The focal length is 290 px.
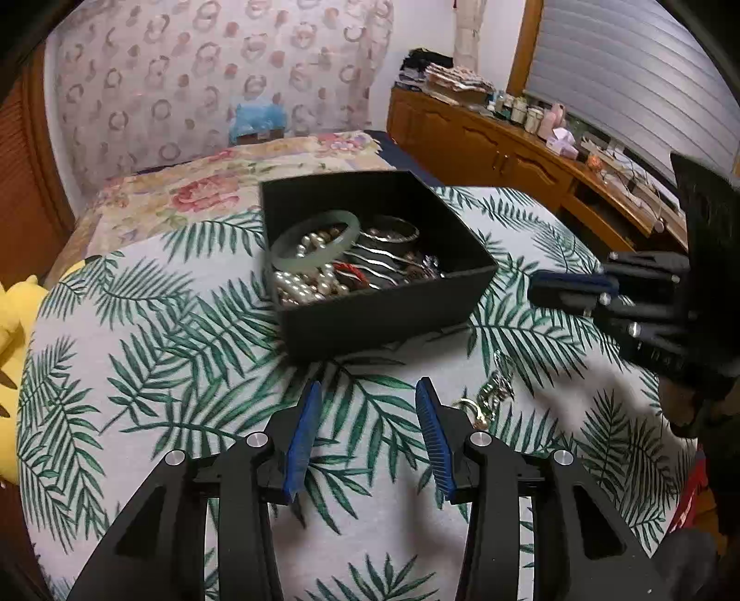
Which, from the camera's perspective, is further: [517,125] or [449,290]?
[517,125]

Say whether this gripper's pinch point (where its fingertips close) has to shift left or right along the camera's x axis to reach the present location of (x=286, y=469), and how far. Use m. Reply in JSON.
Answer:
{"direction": "left", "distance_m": 0.023}

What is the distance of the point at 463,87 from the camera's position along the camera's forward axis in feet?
3.74

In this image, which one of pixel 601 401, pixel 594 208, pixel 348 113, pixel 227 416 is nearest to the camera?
pixel 227 416

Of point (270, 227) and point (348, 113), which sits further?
point (348, 113)

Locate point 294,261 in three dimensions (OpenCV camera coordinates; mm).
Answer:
(-50, -36, 185)

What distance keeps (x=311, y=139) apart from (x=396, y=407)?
1.36 m

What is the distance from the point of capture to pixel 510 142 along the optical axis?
1071 millimetres

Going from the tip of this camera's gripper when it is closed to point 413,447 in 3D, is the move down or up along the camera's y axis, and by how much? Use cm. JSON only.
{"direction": "down", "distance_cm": 3.8}

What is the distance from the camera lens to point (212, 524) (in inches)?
3.96

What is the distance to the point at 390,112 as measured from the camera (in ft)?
5.85

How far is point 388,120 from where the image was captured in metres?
1.85

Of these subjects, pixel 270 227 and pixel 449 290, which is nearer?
pixel 449 290

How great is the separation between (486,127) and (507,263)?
1.36m

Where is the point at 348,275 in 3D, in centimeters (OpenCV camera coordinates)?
(-1.4, -2.5, 17.9)

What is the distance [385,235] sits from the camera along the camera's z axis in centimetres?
23.0

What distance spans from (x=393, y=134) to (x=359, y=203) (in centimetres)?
209.3

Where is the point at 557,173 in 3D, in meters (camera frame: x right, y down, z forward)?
(0.811, -0.610, 0.920)

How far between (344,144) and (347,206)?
3.794 feet

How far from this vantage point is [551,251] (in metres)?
0.28

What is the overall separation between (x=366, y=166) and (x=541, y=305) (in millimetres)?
1052

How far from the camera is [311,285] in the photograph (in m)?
0.18

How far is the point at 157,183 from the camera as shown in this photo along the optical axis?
84.2 cm

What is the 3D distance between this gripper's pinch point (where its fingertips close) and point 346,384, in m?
0.04

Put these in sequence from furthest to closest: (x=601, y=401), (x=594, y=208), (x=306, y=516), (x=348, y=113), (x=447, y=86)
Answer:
(x=348, y=113) → (x=447, y=86) → (x=594, y=208) → (x=601, y=401) → (x=306, y=516)

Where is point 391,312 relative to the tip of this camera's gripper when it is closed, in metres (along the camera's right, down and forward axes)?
(0.012, -0.036, 0.020)

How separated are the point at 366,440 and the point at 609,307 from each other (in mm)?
151
